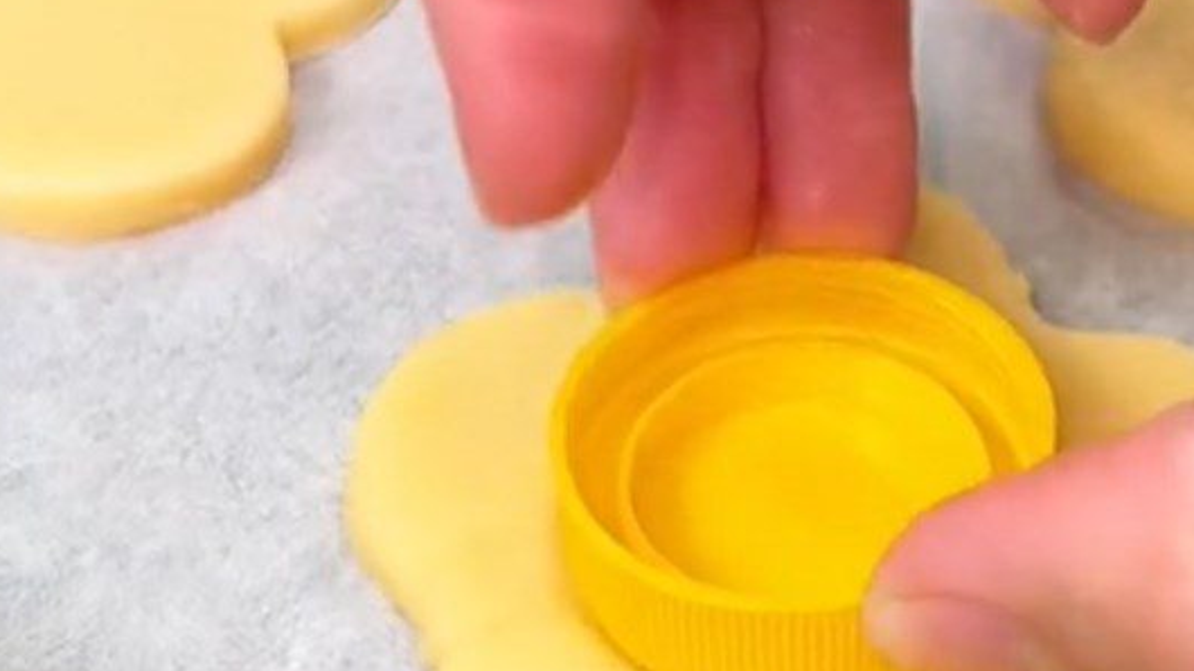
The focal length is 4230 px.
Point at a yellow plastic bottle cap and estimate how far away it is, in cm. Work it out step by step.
Position in the image: (778, 467)
Edge pixels: (602, 629), (967, 296)
Span in pixels = √((967 - 602)² + (629 - 296)²) = 494 px
Physical span ≈ 3.3 cm
Depth = focal length × physical span / span in pixels = 4230 × 3.3 / 494 = 28.3 cm
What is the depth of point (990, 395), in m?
0.288
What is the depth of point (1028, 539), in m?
0.244
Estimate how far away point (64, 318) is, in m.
0.305
